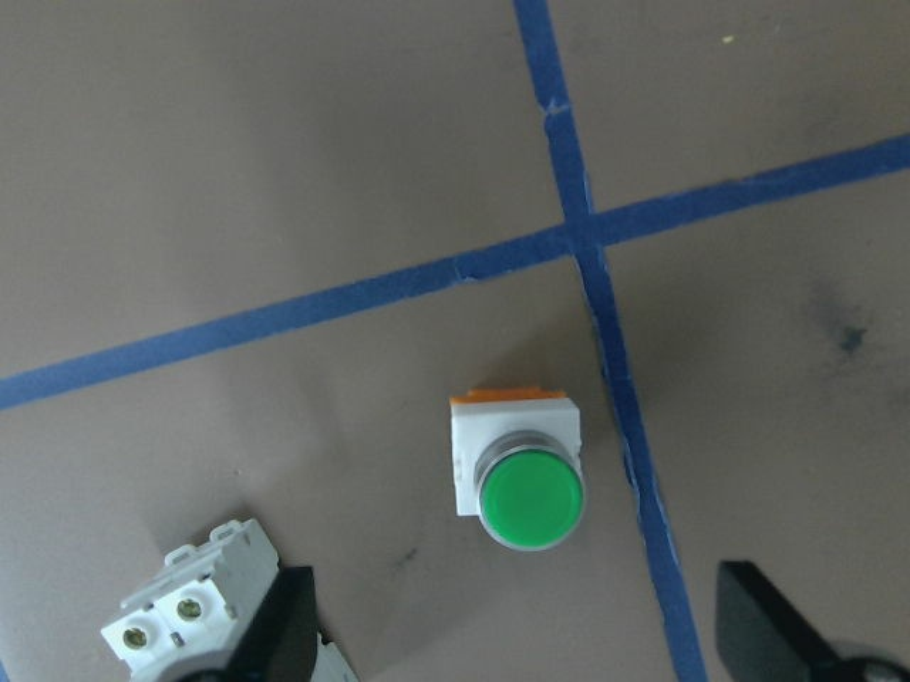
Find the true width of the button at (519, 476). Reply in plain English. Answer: About 25 mm, judging by the image.
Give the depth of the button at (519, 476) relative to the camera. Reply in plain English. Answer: It's about 159 mm away.
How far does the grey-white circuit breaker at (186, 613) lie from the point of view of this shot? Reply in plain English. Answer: 185 mm from the camera.
